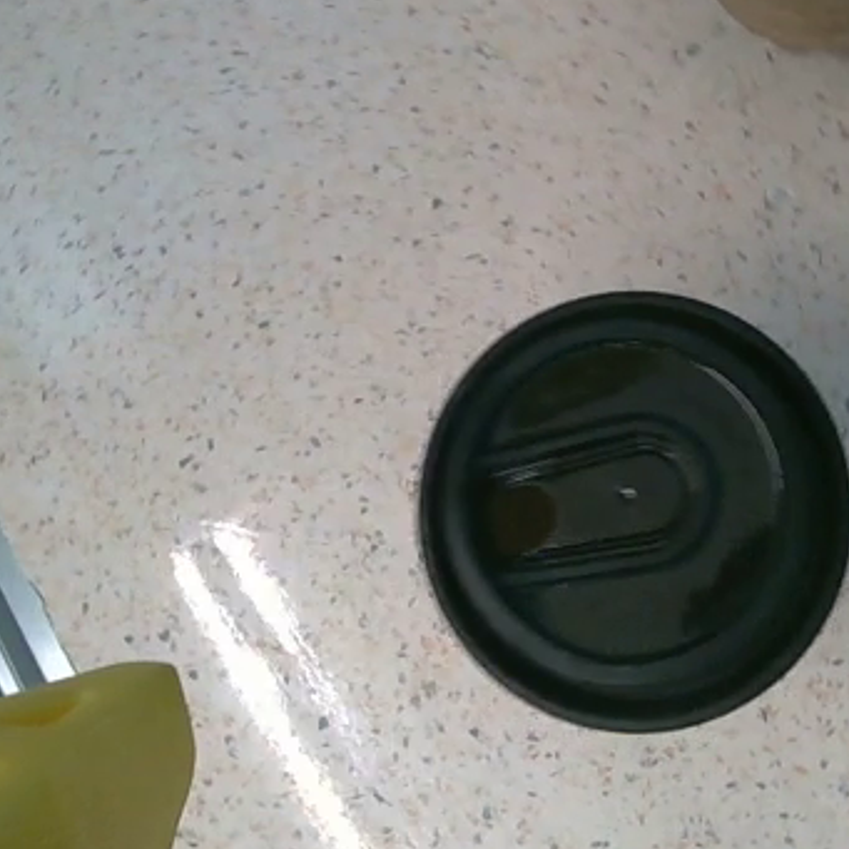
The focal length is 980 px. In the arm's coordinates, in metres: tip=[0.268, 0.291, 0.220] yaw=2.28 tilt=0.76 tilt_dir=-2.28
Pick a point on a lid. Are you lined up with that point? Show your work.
Lid: pixel (633, 509)
Spot straight below the gripper: (643, 675)
Offset right in the picture ≈ -0.002 m
Offset up in the picture ≈ 0.030 m
Picture right, in the arm's axes = (cos(yaw), sin(yaw)) = (cos(2.28), sin(2.28)) = (-0.651, 0.759)
Picture up, in the arm's axes = (-sin(yaw), cos(yaw)) = (-0.759, -0.651)
Move = offset right × picture right + offset up × picture up = -0.002 × (-0.651, 0.759) + 0.030 × (-0.759, -0.651) = (-0.021, -0.021) m
Goal = tip + move = (0.268, 0.291) + (-0.021, -0.021) = (0.247, 0.270) m
Length of the move = √((-0.021)² + (-0.021)²) = 0.030 m
Lined up (within 0.02 m)? 0.030 ≥ 0.02, so no
